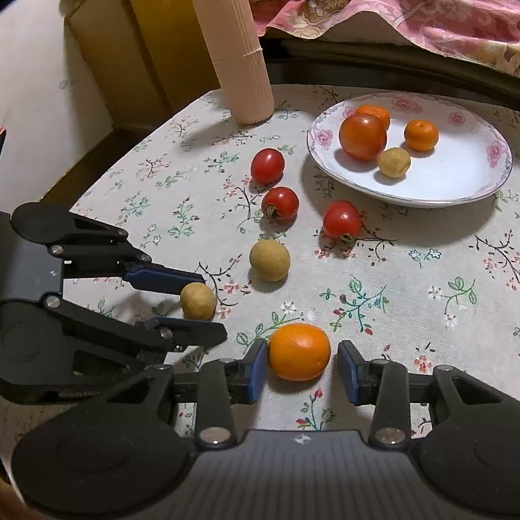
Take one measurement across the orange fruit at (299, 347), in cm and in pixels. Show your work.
Physical size ≈ 2.8 cm
Edges: (299, 323), (299, 382)
Apparent size = 382 - 323 = 59 px
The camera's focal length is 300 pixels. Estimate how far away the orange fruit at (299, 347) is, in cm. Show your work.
Distance = focal length · physical size / apparent size = 300 · 2.8 / 59 = 14.2 cm
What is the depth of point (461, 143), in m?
0.238
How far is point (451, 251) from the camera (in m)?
0.191
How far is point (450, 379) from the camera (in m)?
0.078
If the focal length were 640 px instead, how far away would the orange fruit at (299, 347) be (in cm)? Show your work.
Distance = focal length · physical size / apparent size = 640 · 2.8 / 59 = 30.4 cm
